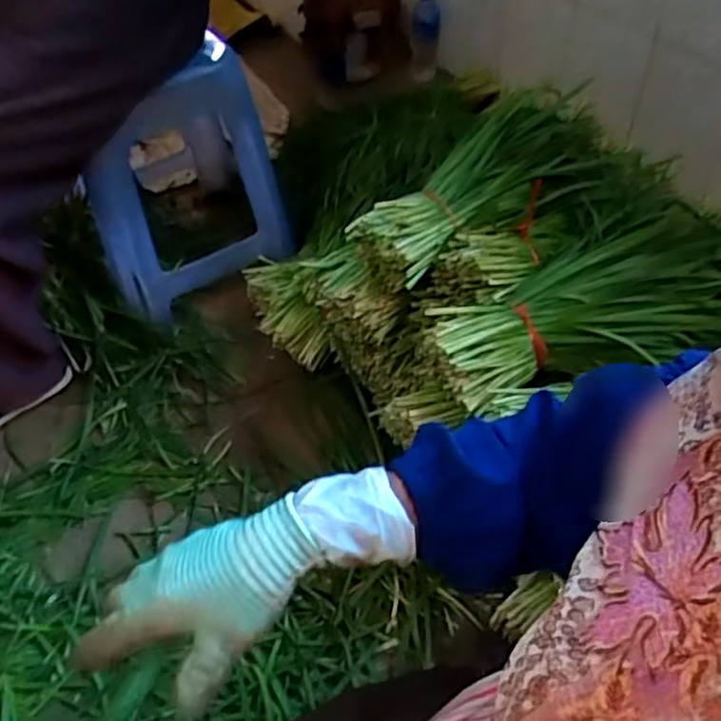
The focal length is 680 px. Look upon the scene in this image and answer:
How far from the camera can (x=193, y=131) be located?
1.260 metres

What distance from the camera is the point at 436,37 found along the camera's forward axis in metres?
1.928

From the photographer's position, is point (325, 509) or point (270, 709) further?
point (270, 709)

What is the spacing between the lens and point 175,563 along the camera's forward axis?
40.0 centimetres

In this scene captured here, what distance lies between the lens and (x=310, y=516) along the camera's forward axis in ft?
1.291

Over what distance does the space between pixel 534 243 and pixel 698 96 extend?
60.4cm

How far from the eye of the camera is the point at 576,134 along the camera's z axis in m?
1.060

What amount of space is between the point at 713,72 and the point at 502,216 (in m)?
0.595

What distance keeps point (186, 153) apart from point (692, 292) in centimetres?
114.9

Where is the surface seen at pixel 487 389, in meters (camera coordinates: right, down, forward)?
(0.142, 0.032, 0.762)

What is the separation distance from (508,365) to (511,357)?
1.0 cm

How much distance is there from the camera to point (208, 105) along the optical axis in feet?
3.681

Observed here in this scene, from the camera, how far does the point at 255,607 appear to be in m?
0.383

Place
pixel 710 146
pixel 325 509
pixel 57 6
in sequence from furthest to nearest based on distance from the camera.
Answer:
1. pixel 710 146
2. pixel 57 6
3. pixel 325 509

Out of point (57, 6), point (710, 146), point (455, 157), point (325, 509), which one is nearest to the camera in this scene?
point (325, 509)

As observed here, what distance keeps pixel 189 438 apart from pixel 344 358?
11.54 inches

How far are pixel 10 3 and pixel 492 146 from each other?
0.624 meters

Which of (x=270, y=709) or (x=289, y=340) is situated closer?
(x=270, y=709)

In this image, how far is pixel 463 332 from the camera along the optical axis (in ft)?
2.521

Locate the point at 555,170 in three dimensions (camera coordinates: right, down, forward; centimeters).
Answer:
(28.5, -27.8, 99.7)

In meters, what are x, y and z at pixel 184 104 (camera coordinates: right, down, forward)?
(-0.281, -0.408, 1.084)

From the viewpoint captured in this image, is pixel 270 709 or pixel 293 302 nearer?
pixel 270 709

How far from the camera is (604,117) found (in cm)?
131.8
